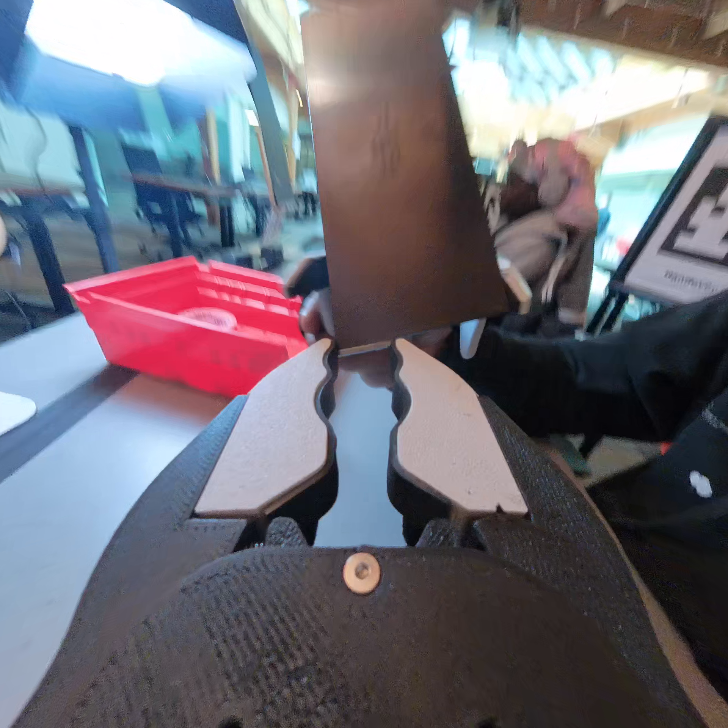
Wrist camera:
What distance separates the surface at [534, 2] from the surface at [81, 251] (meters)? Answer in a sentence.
The vector from the surface at [534, 2] to the surface at [81, 251] has a length of 5.63 m.
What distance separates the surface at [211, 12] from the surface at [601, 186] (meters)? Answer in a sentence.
The vector from the surface at [211, 12] to the surface at [601, 186] has a length of 6.39 m.
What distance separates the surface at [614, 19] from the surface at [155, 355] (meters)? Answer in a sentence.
The vector from the surface at [614, 19] to the surface at [155, 355] has a length of 5.89 m.
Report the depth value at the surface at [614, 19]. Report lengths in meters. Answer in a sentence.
Seen from the camera, the surface at [614, 19] lies at a depth of 3.48 m.
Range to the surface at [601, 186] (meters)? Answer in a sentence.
The estimated depth of the surface at [601, 186] from the camera is 4.79 m.
